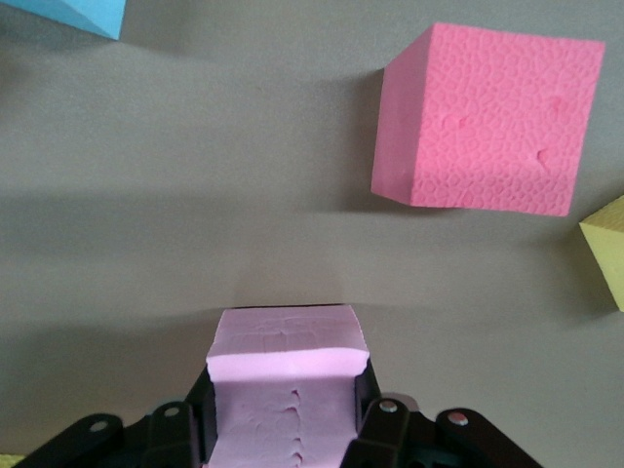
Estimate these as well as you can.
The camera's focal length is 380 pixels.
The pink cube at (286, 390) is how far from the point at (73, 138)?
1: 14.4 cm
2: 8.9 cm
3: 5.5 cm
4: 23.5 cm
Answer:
1
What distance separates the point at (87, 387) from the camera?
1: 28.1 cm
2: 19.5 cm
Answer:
2
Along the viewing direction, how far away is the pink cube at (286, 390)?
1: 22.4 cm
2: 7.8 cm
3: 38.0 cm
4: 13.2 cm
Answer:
4
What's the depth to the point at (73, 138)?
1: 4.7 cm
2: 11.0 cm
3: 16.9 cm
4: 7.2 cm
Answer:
3
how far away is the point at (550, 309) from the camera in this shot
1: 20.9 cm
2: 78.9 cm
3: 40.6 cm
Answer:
1
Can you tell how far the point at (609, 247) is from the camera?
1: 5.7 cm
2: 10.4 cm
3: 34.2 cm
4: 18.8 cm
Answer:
4
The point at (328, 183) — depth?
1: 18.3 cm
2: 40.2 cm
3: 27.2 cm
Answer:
1
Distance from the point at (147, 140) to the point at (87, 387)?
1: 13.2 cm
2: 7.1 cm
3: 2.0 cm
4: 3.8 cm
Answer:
1
